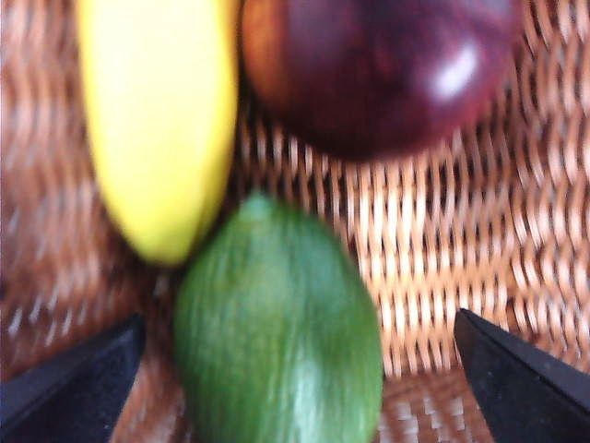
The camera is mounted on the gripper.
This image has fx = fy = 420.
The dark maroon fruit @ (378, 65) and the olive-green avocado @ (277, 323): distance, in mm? Best guess: 63 mm.
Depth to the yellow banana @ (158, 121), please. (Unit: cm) That's 10.2 cm.
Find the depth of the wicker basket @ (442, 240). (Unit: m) About 0.163 m.
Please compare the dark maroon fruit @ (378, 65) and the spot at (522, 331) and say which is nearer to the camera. Closer: the dark maroon fruit @ (378, 65)
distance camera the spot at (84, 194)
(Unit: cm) It's about 11.5 cm away.
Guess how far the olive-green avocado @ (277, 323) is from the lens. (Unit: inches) Roughly 3.9 in.
